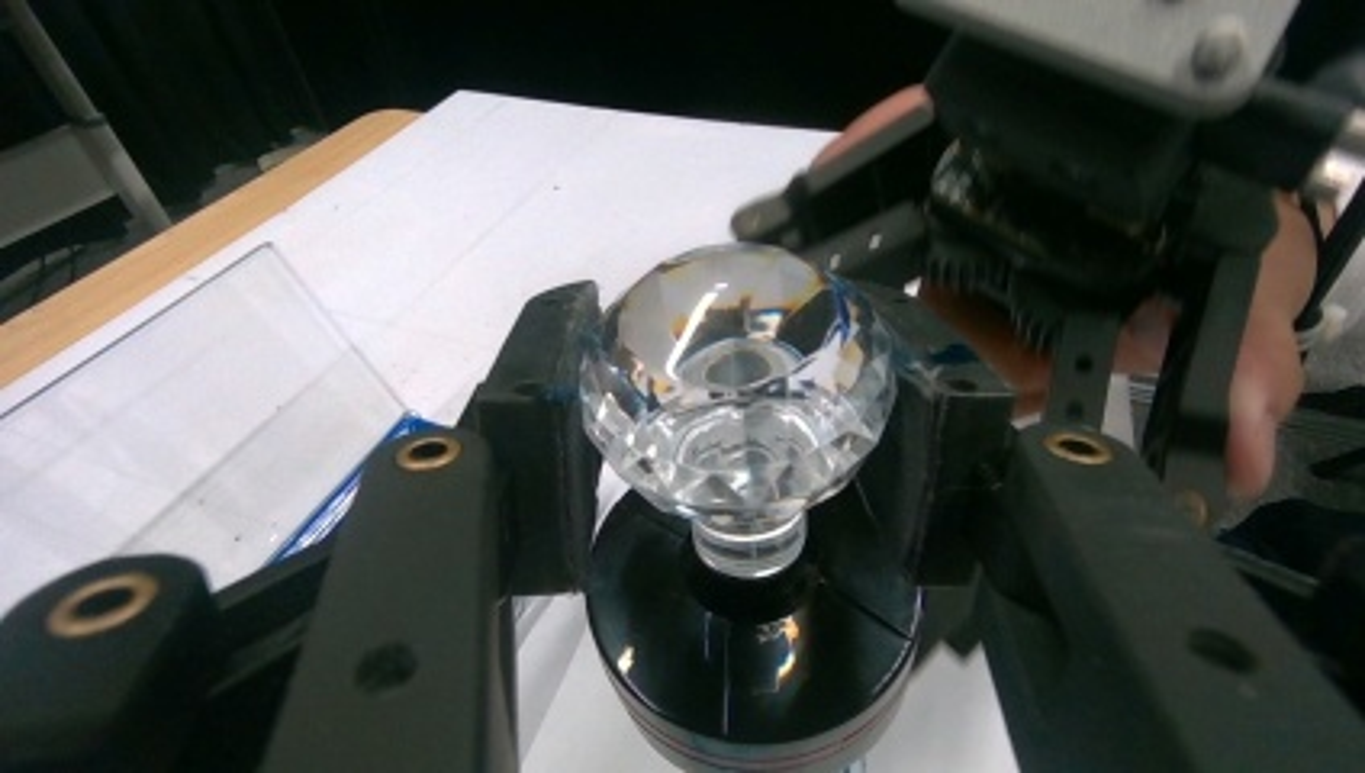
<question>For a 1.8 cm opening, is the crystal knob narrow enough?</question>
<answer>nope</answer>
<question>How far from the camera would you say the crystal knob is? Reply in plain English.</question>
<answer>It's roughly 8.6 cm from the lens.</answer>
